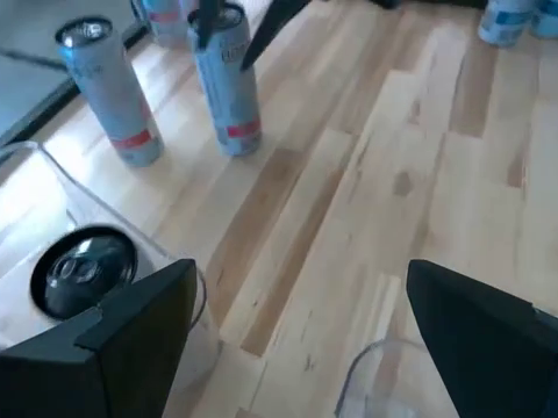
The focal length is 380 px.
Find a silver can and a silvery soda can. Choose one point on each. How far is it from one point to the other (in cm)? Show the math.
Silver can: pixel (88, 38), depth ≈ 34.2 cm
Silvery soda can: pixel (230, 91), depth ≈ 37.5 cm
Difference in the image plane ≈ 13.2 cm
Depth difference = 37.5 − 34.2 = 3.3 cm
Total distance = √(difference in the image plane² + depth difference²) = √(13.2² + 3.3²) = 13.6 cm
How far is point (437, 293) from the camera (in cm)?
9.1
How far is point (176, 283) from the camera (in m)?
0.09
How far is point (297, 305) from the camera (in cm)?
33.6
